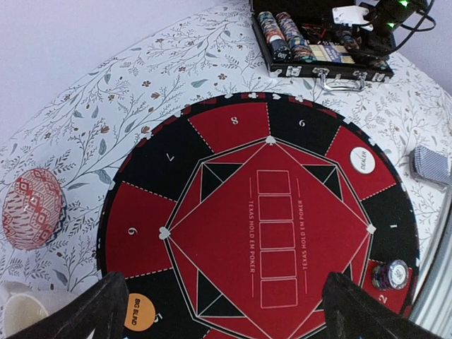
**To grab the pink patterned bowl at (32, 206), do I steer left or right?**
The pink patterned bowl at (32, 206)? left.

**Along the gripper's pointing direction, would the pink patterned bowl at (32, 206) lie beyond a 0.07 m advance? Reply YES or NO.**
YES

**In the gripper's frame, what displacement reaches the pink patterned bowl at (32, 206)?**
You'd move 0.293 m to the left, 0.089 m down and 0.166 m forward.

